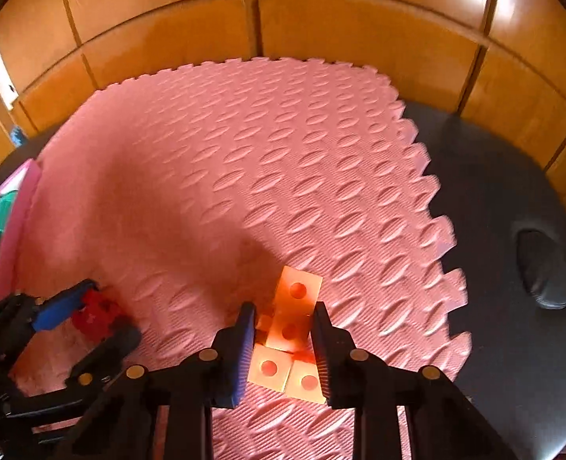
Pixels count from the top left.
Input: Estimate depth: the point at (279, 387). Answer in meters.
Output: 0.095
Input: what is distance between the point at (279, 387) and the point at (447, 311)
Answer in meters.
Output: 0.118
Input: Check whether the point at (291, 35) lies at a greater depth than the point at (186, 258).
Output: yep
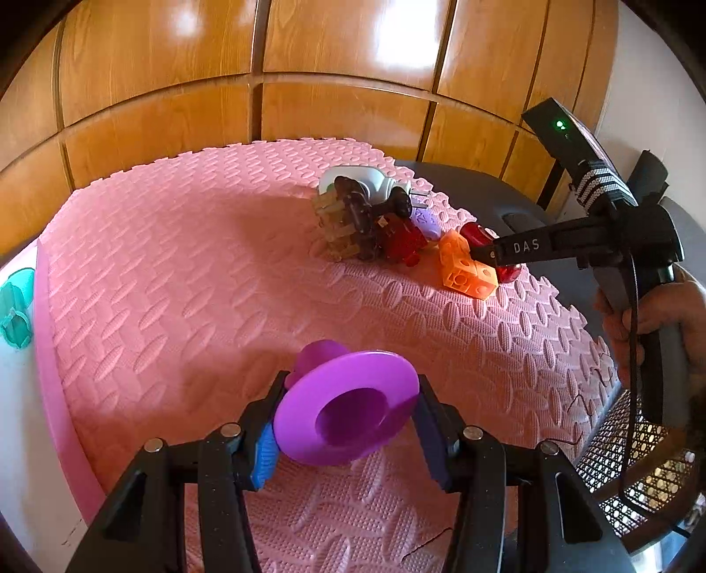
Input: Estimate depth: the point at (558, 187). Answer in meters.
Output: 0.849
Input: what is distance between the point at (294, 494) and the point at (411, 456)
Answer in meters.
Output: 0.056
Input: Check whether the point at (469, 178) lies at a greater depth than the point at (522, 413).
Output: yep
